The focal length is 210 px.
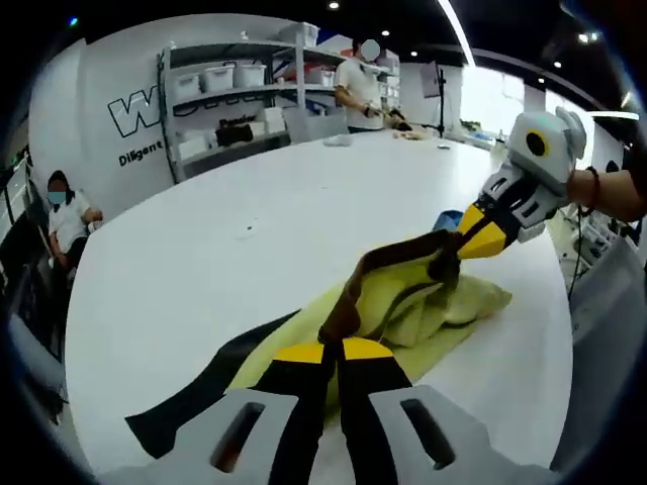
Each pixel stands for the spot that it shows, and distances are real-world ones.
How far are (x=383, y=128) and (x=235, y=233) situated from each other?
1836 millimetres

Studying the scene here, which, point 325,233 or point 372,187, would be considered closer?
point 325,233

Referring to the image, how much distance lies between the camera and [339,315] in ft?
0.360

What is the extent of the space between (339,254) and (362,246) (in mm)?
41

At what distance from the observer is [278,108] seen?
1.995 meters

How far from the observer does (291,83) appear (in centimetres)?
209.7

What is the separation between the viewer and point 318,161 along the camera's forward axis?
760 millimetres

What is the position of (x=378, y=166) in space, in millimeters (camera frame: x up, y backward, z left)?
(264, -693, -172)

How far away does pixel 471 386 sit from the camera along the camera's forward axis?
139 millimetres

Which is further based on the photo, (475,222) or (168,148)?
(168,148)

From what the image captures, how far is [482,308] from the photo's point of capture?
18.9 cm

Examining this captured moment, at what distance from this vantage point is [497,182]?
16.5 cm

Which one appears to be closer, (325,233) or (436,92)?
(325,233)

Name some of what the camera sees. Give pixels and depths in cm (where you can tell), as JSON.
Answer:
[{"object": "yellow garment", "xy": [414, 303]}, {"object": "white table", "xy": [253, 222], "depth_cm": 39.8}]

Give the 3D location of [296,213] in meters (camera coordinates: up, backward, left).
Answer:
(0.058, -0.420, 0.063)

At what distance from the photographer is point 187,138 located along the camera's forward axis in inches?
58.70

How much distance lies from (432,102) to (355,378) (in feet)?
16.775

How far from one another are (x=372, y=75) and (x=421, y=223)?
160.6 centimetres
